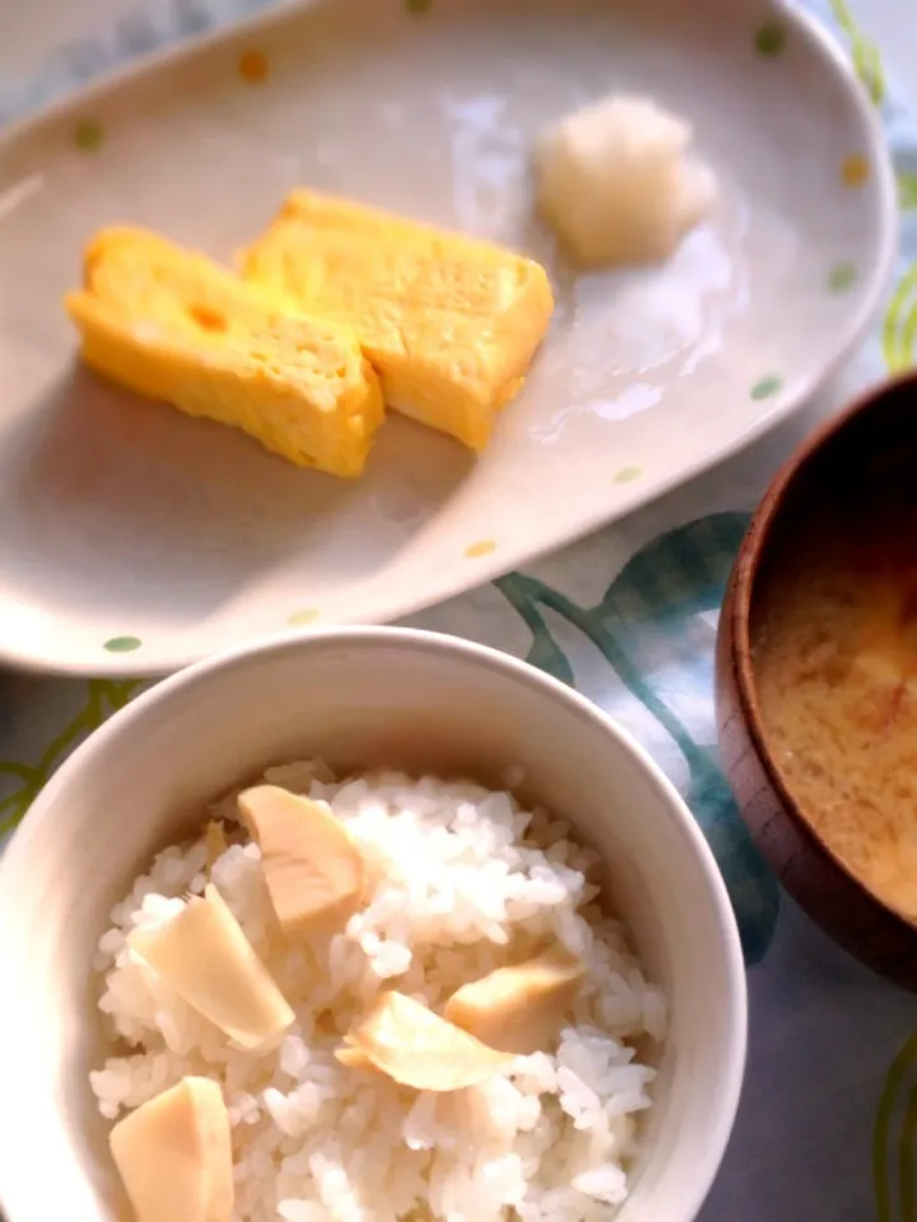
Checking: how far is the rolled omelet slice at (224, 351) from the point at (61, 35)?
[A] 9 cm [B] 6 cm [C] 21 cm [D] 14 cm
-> A
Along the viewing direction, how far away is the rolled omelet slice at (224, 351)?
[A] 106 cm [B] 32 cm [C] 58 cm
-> B
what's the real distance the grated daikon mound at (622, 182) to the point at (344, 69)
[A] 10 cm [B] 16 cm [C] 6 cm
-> C
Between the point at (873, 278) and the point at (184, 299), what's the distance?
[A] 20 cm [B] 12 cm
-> B
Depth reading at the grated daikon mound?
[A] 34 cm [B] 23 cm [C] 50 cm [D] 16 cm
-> A
